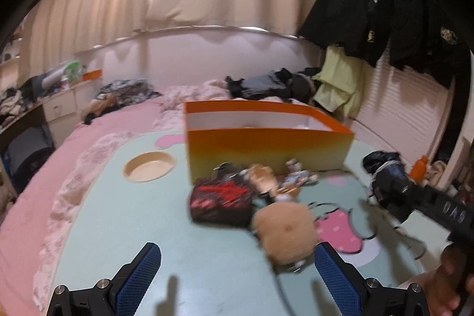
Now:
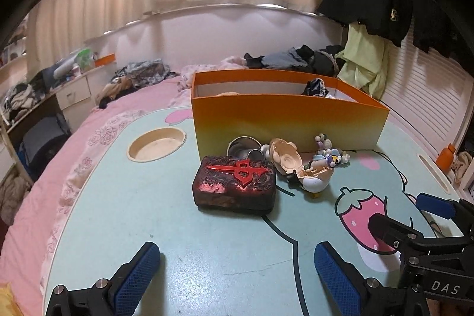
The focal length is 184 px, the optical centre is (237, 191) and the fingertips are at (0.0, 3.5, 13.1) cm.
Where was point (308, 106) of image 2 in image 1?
[283, 136]
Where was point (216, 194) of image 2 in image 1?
[207, 209]
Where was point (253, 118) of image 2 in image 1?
[235, 148]
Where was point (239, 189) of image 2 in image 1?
[225, 205]
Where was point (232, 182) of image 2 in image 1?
[220, 200]
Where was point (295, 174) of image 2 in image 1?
[268, 194]
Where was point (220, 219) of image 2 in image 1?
[209, 230]
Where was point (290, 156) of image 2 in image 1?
[266, 178]
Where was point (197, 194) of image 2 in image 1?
[190, 210]
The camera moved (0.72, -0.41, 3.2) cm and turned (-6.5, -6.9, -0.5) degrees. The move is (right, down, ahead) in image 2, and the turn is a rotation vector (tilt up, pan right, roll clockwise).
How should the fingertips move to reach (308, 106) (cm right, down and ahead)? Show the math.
In image 1: (283, 136)
Lens distortion: too large to triangulate
Estimated depth ≈ 14.5 cm
Right of the camera ≈ 6.4 cm
Down from the camera ≈ -7.7 cm
Offset = (right, down, depth) − fingertips = (6.4, -7.7, 14.5) − (0.0, 3.5, 13.1) = (6.4, -11.2, 1.4) cm
Between the fingers? no
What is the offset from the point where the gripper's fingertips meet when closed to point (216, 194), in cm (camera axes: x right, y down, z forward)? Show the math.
In image 1: (207, 209)
Lens distortion: small
Corrected for the turn = (207, 209) rotated by (6.5, 6.9, 0.5) degrees = (229, 188)
Shift in x = 229 − 216 = 13 px
Pixels from centre = 229 − 237 = -8 px
Depth = (focal length × move right − pixels from centre × move ahead) ÷ shift = (184 × 0.72 − (-8) × 3.2) ÷ 13 = (132.48 − (-25.6)) ÷ 13 = 158.08 ÷ 13 = 12.2 cm
Right of the camera = (x − centre x) × depth ÷ focal length = (216 − 237) × 12.2 ÷ 184 = -1.4 cm
Down from the camera = (y − centre y) × depth ÷ focal length = (194 − 191) × 12.2 ÷ 184 = 0.2 cm
Offset = (right, down, depth) − fingertips = (-1.4, 0.2, 12.2) − (0.0, 3.5, 13.1) = (-1.4, -3.3, -0.9) cm
Between the fingers? no
